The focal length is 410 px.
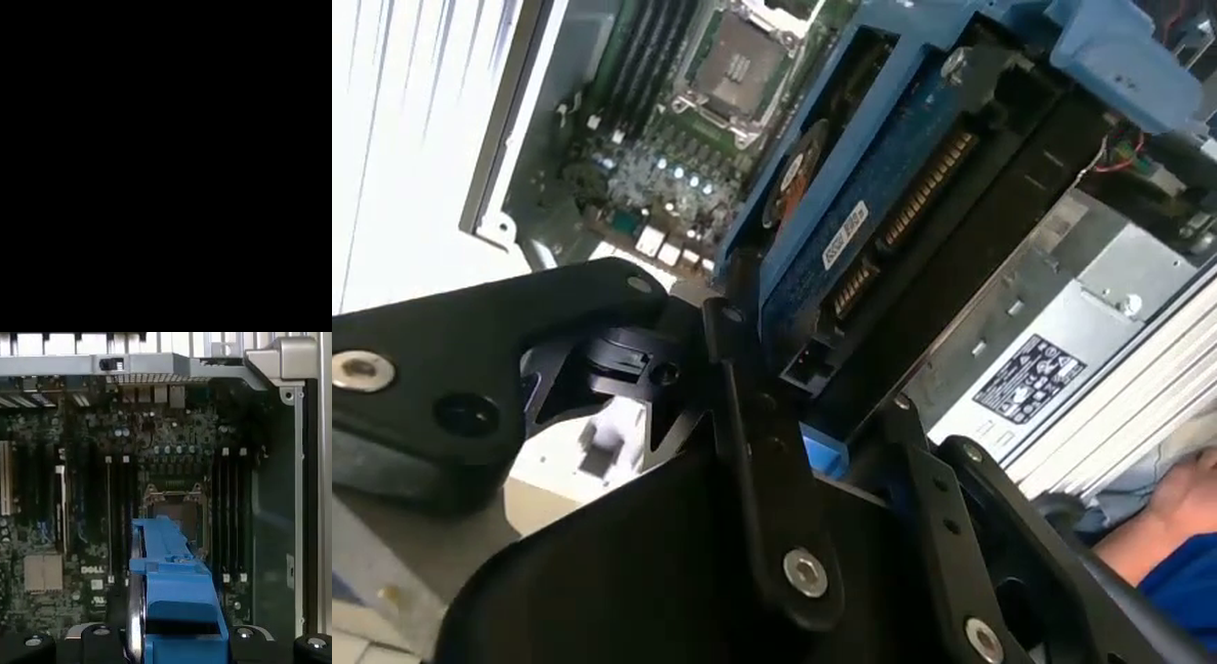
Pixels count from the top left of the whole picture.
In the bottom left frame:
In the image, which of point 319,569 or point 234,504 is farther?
point 319,569

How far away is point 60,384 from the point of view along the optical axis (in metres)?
0.362

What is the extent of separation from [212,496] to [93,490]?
144mm

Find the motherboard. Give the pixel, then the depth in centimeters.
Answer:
(110, 518), 48.8 centimeters

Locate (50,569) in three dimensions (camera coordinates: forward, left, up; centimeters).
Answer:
(48.3, 13.9, -8.6)

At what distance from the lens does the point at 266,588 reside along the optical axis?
0.470 meters

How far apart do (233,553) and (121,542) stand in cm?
13.6

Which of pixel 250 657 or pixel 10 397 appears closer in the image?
pixel 250 657

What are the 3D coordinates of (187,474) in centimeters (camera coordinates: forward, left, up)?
(49.4, -2.6, 2.8)

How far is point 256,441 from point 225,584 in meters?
0.179

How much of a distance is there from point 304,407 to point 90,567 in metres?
0.300

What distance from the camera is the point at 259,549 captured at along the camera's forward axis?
1.613 ft

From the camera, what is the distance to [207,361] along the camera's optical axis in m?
0.357

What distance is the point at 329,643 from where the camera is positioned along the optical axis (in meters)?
0.117

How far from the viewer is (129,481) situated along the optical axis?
1.596 feet

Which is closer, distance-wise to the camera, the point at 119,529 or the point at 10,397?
the point at 10,397

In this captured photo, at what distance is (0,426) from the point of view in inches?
18.41

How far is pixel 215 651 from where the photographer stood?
4.37 inches
